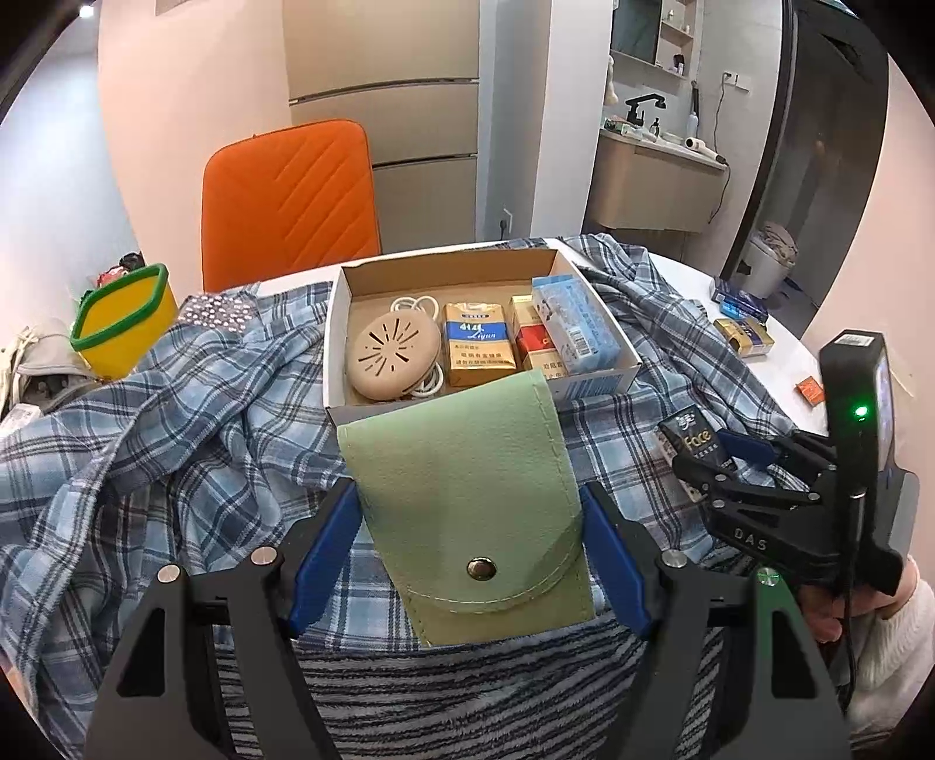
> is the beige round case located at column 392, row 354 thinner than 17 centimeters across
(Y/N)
Y
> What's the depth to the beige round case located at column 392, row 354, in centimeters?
27.3 centimeters
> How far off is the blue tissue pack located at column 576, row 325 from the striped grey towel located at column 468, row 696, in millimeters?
245 millimeters
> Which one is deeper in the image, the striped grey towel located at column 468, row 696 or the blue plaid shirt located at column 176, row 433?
the blue plaid shirt
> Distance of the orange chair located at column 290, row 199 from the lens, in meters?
0.507 meters
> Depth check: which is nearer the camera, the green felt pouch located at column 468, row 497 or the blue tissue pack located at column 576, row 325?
the green felt pouch
